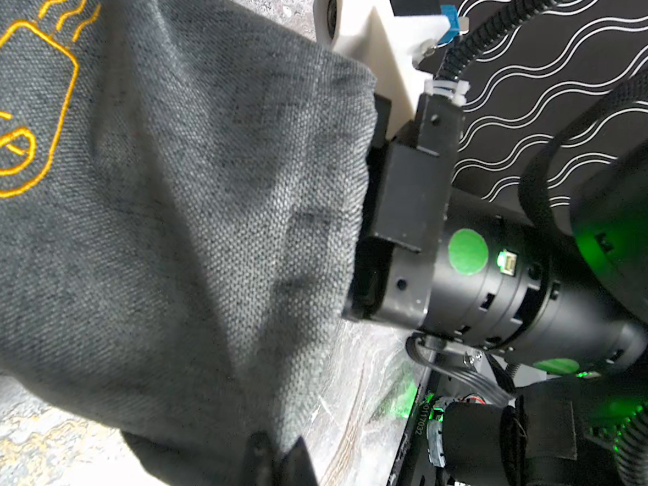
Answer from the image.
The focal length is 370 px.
Could you estimate how far the surface at (x=242, y=43) is from the camera? Tell me briefly. About 12.2cm.
From the camera's viewpoint, is the grey pouch located at (x=133, y=233) closer in than the surface at (x=620, y=426)? yes
Which of the surface at (x=331, y=18) and the surface at (x=515, y=482) is the camera farther from? Answer in a sentence. The surface at (x=515, y=482) is the more distant one.
Depth of the surface at (x=226, y=33) from the viewer? Answer in a sentence. The surface at (x=226, y=33) sits about 12.5cm away.
Estimate the distance from the camera to the surface at (x=577, y=106). Tell me briefly. Roughly 44.1cm from the viewpoint.
